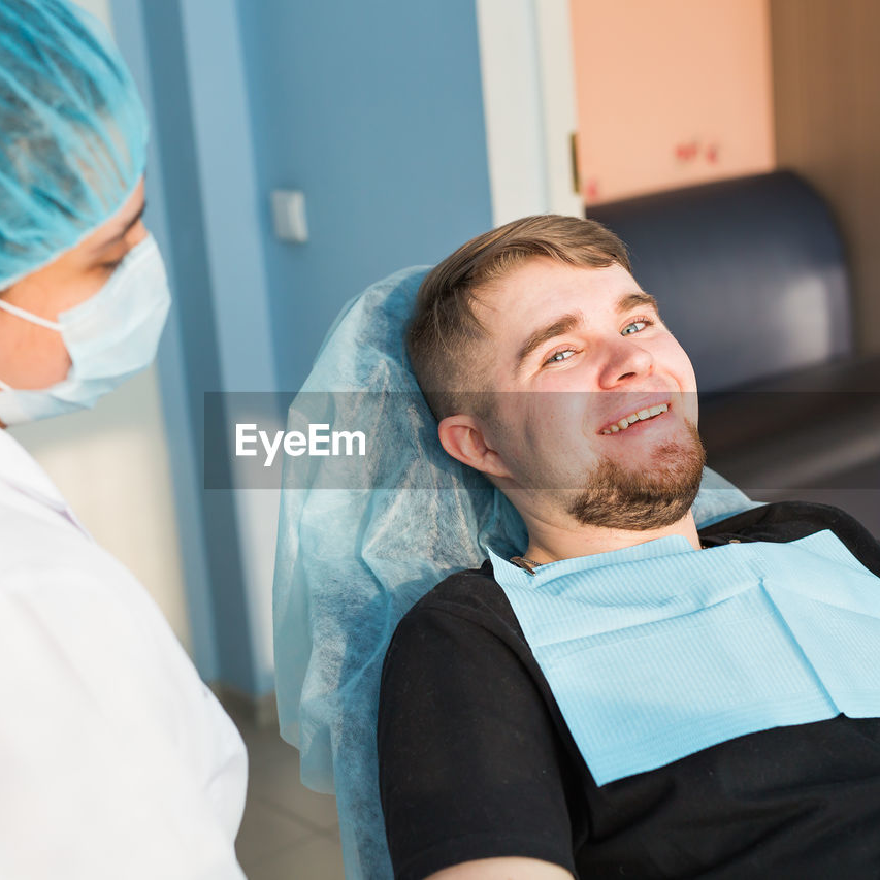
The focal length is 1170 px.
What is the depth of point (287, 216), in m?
2.670
